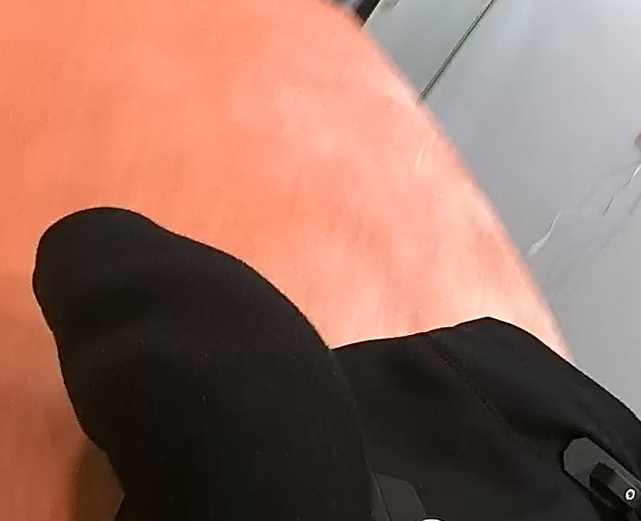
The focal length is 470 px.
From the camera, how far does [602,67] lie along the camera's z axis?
1.473 meters

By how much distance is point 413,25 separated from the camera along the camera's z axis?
2.278 m

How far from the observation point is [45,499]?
17.2 centimetres

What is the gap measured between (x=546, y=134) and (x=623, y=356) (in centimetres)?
87.9

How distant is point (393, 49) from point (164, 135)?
2.298m

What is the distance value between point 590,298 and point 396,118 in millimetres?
1000

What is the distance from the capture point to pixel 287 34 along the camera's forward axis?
89.2cm

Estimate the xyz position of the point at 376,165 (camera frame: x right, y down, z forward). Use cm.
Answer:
(8.1, -13.7, 66.6)

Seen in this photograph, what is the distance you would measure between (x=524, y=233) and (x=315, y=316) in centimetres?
153.0

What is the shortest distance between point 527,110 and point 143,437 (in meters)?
1.997

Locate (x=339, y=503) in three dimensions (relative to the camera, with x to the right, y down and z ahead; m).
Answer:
(0.004, 0.040, 0.071)

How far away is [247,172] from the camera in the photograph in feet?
1.495

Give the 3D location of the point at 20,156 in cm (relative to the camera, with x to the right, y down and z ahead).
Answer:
(-22.2, -8.7, 29.7)

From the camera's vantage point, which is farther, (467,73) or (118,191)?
(467,73)

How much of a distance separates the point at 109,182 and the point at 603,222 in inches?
62.11

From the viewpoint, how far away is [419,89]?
225.5 centimetres

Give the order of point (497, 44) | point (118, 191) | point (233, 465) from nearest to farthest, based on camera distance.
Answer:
point (233, 465)
point (118, 191)
point (497, 44)

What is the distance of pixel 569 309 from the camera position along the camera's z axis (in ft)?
4.828

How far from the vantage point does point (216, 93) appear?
0.535 metres

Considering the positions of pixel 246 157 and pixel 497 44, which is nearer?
pixel 246 157

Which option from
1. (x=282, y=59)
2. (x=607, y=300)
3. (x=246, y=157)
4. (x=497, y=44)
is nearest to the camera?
(x=246, y=157)

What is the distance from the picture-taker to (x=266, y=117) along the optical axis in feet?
1.857

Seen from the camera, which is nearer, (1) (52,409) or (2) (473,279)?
(1) (52,409)
